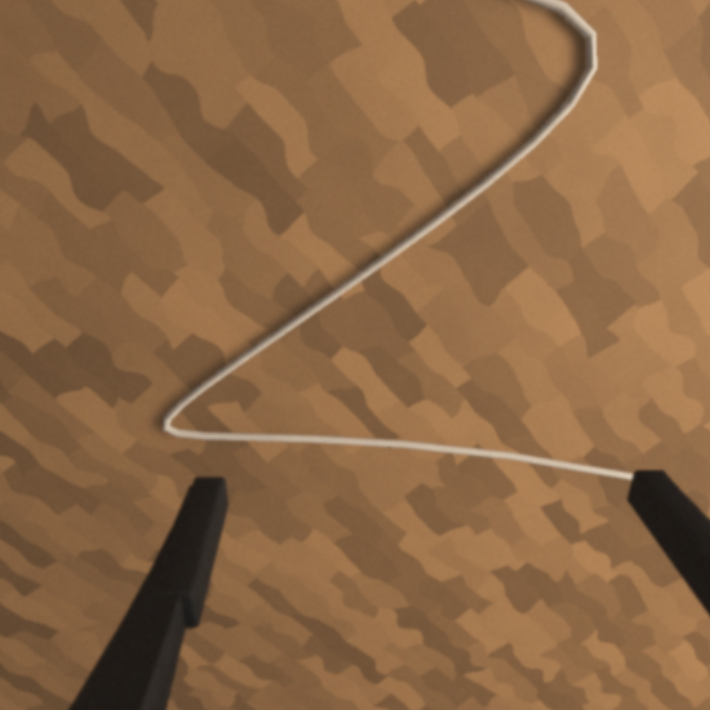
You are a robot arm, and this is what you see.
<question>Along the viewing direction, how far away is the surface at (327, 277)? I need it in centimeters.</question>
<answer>19.7 centimeters</answer>
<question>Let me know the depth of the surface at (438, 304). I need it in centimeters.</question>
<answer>20.4 centimeters</answer>
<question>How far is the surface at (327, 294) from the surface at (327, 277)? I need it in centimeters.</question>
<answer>0.6 centimeters</answer>
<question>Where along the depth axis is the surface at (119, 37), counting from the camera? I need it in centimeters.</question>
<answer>15.8 centimeters</answer>
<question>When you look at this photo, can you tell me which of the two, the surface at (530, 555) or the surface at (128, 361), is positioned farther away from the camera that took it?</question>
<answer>The surface at (530, 555)</answer>
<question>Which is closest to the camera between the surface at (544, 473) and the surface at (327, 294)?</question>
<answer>The surface at (327, 294)</answer>
